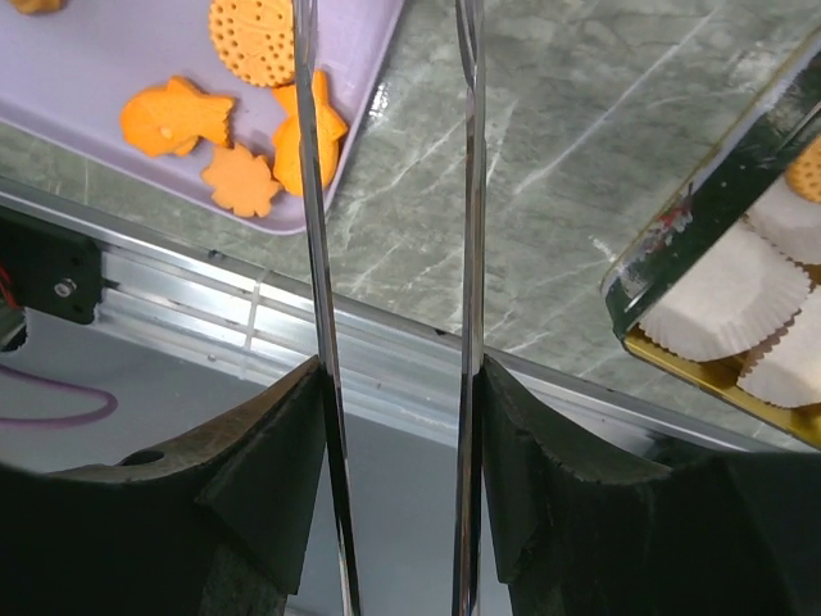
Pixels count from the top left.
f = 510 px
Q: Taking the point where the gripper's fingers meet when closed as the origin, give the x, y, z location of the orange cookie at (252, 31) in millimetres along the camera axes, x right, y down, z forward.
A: (-73, -147, 85)
